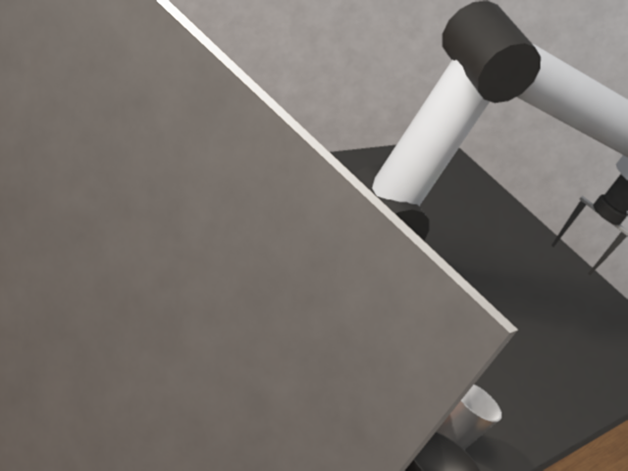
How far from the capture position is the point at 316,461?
169.3cm

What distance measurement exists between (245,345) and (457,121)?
0.801 meters

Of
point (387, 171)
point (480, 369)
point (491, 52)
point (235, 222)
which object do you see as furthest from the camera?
point (387, 171)

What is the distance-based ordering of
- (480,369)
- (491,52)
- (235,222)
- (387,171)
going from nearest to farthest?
(480,369), (235,222), (491,52), (387,171)

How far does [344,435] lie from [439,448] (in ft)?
1.996

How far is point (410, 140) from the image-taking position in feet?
8.025

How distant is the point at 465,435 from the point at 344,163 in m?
0.817

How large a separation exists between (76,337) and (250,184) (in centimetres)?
30.9

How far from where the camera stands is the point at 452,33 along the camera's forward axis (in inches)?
94.01

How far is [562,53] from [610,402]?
2.648m

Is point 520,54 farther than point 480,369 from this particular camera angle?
Yes

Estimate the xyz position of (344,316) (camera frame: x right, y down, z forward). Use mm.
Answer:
(33, 85, 1657)

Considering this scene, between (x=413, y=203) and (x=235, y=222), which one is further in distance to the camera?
(x=413, y=203)

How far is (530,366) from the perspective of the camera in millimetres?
2734

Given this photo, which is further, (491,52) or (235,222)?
(491,52)

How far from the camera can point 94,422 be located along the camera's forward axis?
1.844 metres

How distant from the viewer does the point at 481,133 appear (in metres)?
5.402

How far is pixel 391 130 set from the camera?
5.343m

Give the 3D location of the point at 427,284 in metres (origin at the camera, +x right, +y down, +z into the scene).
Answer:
(0.116, 0.050, 1.604)

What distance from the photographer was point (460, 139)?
7.997 ft

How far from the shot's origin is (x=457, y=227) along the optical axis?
10.040ft

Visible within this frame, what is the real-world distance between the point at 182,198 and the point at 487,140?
3.758 meters

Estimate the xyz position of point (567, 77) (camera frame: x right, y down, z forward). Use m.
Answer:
(0.397, -0.248, 2.464)
